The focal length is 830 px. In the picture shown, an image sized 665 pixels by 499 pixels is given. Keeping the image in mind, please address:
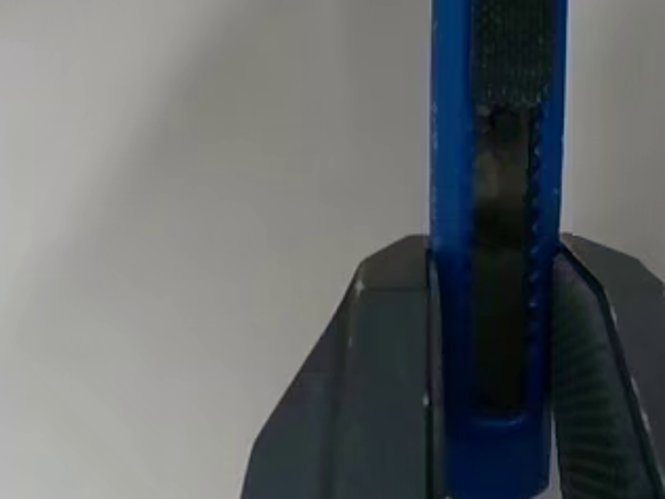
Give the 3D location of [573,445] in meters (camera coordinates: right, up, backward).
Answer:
(0.022, -0.018, -0.075)

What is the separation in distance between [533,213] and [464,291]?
11 millimetres

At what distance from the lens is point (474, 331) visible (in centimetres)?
8.6

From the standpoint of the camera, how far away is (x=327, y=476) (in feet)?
0.209

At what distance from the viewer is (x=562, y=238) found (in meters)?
0.088

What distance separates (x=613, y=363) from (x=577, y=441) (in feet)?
0.034

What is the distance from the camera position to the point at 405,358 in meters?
0.069

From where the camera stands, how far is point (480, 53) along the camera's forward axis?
0.269 feet

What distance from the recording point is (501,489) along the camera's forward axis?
0.090 metres

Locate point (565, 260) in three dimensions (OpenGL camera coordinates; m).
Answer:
(0.024, -0.001, -0.085)

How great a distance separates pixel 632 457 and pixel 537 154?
0.034 meters

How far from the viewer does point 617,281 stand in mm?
78

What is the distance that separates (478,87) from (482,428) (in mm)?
36

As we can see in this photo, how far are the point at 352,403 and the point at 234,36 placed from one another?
97 mm

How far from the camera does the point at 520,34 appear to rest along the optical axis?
0.081 meters

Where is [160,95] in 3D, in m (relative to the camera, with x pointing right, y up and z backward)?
(-0.031, 0.028, -0.153)

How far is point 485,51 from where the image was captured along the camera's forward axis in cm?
8.2

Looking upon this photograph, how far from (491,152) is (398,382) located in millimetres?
28
